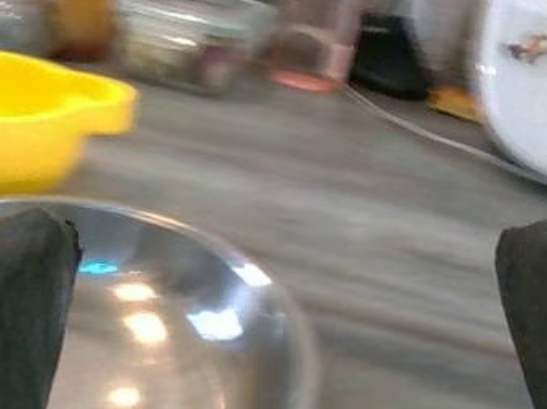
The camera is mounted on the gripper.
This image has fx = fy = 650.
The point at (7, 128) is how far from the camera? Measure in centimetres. about 24.2 centimetres
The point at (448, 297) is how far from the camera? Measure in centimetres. about 30.5 centimetres
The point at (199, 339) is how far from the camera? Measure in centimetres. about 21.8 centimetres
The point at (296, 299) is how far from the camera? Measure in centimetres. about 27.5 centimetres
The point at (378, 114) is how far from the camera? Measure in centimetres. about 56.1 centimetres
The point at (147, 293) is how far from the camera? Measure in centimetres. about 23.5 centimetres
